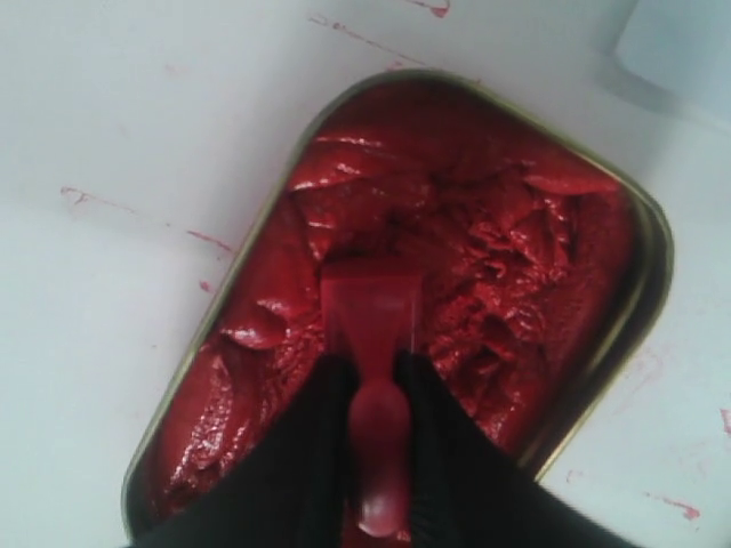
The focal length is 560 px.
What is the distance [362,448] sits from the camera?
0.311 feet

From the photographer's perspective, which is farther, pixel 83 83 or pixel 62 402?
pixel 62 402

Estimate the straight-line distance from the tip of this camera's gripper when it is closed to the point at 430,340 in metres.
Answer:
0.018

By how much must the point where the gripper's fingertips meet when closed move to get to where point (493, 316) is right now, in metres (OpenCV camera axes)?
(0.027, -0.017, 0.005)

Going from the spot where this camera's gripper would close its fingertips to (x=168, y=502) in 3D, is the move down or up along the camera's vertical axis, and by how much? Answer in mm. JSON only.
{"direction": "down", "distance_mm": 27}

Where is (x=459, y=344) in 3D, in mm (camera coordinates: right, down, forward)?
(21, 21, 125)

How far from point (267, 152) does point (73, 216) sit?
0.045 metres

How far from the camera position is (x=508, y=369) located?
127 millimetres

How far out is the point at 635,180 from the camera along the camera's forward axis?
0.396 feet

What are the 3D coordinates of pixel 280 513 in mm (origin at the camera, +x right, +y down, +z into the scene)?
(-10, 30, 65)

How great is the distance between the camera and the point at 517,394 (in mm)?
127

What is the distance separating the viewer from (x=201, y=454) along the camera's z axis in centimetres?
12.8

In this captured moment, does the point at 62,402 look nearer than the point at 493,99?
No

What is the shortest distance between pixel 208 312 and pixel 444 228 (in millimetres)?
55

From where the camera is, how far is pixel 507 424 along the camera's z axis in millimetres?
128

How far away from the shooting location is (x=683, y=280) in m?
0.128

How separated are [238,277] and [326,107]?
0.134 ft

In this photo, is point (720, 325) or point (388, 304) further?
point (720, 325)

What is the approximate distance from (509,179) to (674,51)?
0.040 meters

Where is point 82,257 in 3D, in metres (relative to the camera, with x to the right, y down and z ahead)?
(-0.063, 0.002, 0.127)

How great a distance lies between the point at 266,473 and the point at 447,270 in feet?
0.201

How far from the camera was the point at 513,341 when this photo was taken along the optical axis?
0.126m

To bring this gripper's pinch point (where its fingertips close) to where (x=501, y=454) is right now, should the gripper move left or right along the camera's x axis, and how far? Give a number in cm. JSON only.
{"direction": "right", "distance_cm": 1.8}

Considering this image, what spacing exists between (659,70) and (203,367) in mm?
113

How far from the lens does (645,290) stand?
0.418ft
